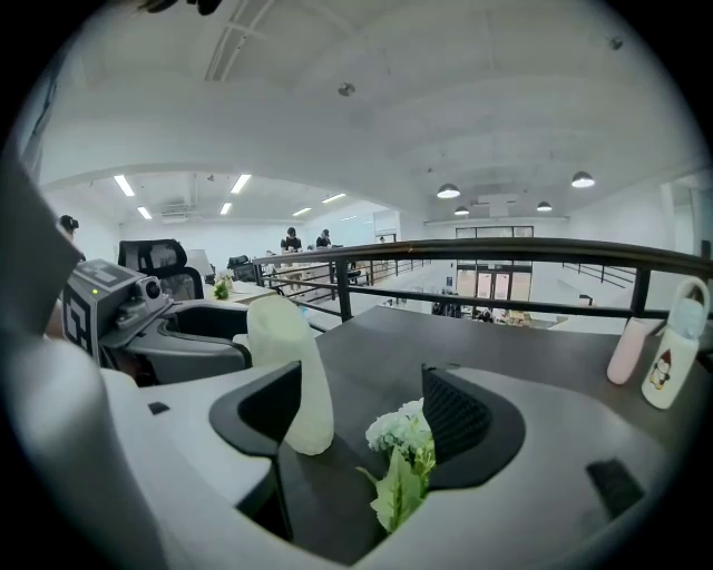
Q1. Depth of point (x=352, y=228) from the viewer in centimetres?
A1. That's 601 centimeters.

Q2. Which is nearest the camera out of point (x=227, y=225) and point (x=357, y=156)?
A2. Point (x=357, y=156), I think.

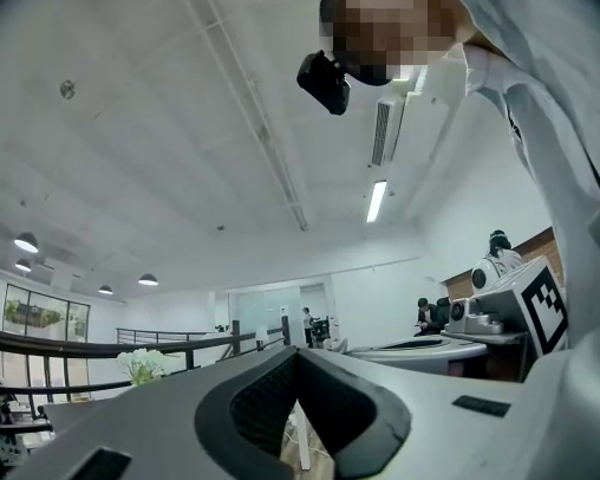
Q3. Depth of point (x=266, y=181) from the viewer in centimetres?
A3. That's 328 centimeters.

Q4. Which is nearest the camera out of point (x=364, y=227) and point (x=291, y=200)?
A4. Point (x=291, y=200), I think.

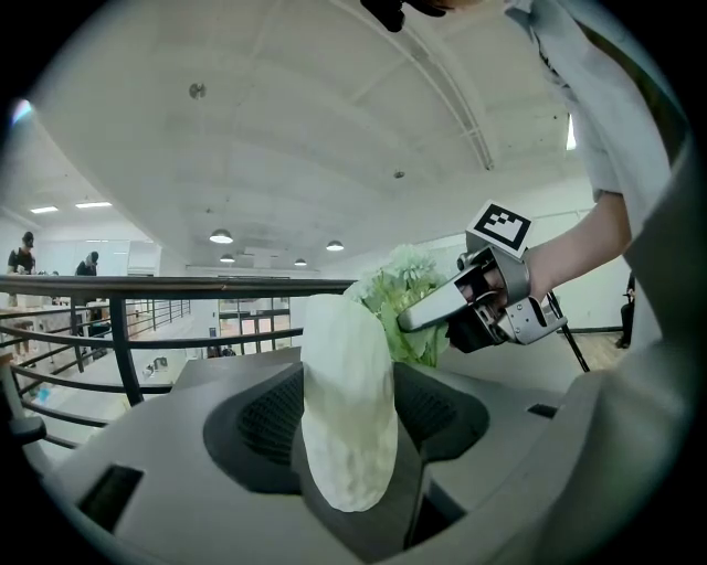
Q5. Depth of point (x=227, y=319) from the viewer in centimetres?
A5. That's 624 centimeters.

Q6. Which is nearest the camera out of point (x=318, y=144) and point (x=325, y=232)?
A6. Point (x=318, y=144), I think.

